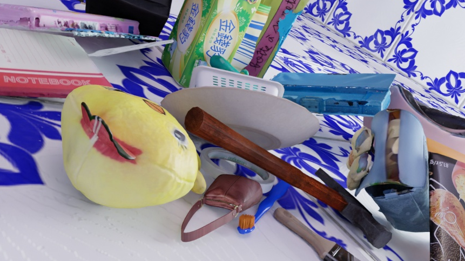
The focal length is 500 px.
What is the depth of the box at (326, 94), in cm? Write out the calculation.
Edges: (271, 80), (392, 81)
Actual span ≈ 21.4 cm
Apparent span = sqrt((392 - 271)^2 + (81 - 80)^2) = 121 px
Distance from the camera = focal length * actual span / apparent span = 500 * 21.4 / 121 = 88.4 cm
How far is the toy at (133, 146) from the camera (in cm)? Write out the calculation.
Edges: (62, 157), (199, 157)
Actual span ≈ 12.7 cm
Apparent span = 199 - 62 = 137 px
Distance from the camera = focal length * actual span / apparent span = 500 * 12.7 / 137 = 46.4 cm
